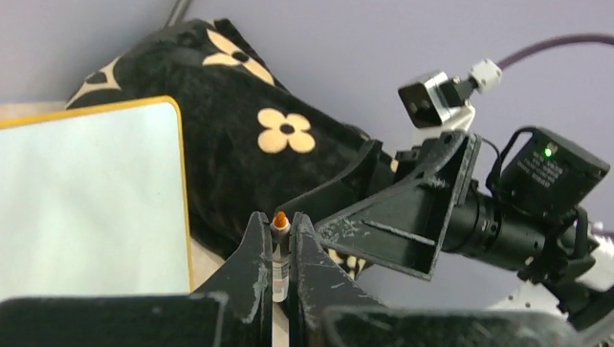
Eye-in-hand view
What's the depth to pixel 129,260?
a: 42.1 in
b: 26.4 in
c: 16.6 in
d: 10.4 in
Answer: c
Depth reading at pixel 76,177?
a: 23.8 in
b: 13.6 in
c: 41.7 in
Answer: b
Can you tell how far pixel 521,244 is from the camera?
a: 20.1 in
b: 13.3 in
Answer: b
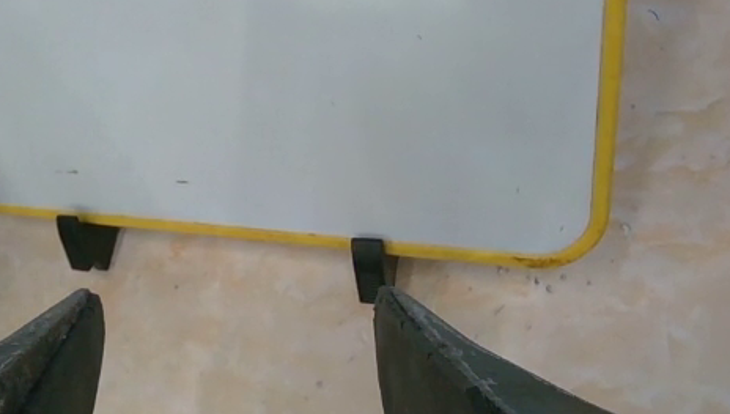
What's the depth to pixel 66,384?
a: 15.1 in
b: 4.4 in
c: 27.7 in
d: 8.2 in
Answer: b
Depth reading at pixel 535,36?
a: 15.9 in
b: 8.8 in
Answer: b
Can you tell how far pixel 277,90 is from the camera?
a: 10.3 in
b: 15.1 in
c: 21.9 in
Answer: a
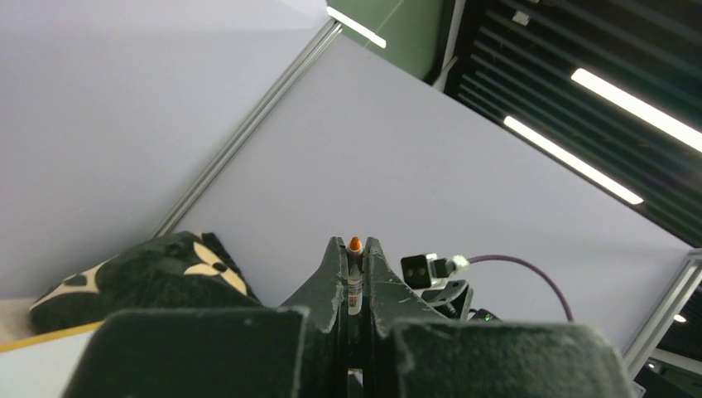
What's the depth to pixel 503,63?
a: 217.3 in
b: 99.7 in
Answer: b
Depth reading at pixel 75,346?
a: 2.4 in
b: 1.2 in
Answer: b
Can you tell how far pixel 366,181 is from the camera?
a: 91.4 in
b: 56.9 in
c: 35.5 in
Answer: c
